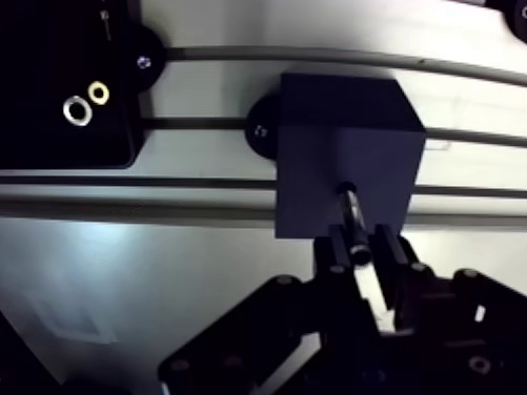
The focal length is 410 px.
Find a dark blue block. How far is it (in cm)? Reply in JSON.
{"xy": [344, 147], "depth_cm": 19.6}
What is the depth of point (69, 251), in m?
0.329
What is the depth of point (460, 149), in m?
0.277
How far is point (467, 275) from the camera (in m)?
0.129
